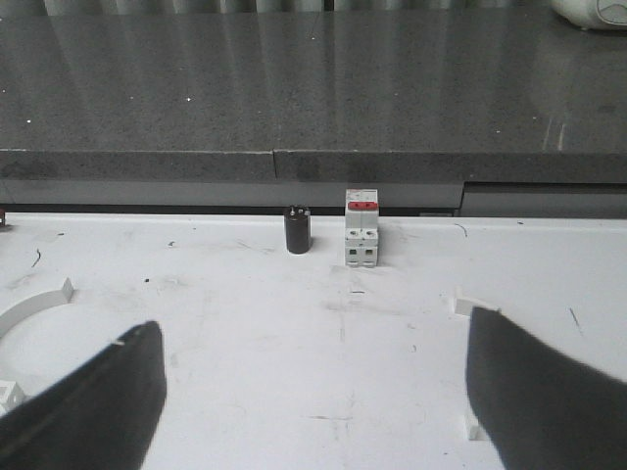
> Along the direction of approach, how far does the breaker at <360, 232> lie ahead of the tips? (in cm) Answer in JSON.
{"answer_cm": 39.5}
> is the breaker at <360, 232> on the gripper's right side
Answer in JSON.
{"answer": true}
